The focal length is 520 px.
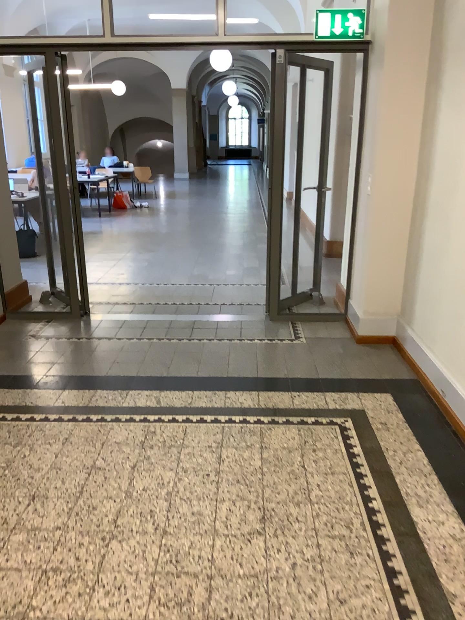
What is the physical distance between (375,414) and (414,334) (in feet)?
2.83

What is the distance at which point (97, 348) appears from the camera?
3.81 m

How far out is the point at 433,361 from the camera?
315 centimetres

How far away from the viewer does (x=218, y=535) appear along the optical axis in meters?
2.04

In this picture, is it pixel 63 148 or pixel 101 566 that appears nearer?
pixel 101 566

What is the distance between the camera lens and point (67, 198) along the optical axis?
14.8 ft

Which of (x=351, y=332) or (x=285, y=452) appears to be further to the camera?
(x=351, y=332)

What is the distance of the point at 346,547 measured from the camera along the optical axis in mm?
1975

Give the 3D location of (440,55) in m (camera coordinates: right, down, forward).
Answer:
(1.25, -1.48, 3.09)

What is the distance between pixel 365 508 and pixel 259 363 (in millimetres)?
1513

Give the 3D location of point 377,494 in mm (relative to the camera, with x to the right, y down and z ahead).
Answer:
(643, 839, 2268)

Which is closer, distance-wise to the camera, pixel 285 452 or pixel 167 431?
pixel 285 452

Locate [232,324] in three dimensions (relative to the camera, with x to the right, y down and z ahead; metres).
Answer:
(0.01, 0.18, 4.29)

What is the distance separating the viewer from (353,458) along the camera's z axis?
253 centimetres

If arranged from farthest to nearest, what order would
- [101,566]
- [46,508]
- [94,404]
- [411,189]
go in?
[411,189], [94,404], [46,508], [101,566]

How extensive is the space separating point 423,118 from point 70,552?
3.18 m

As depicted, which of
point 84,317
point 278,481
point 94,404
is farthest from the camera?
point 84,317

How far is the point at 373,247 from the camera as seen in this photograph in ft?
12.3

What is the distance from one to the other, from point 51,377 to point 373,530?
2218mm

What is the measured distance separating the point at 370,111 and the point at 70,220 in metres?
2.67

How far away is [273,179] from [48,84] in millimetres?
1887

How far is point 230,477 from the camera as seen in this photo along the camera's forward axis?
7.87 ft

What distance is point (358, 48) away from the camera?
153 inches
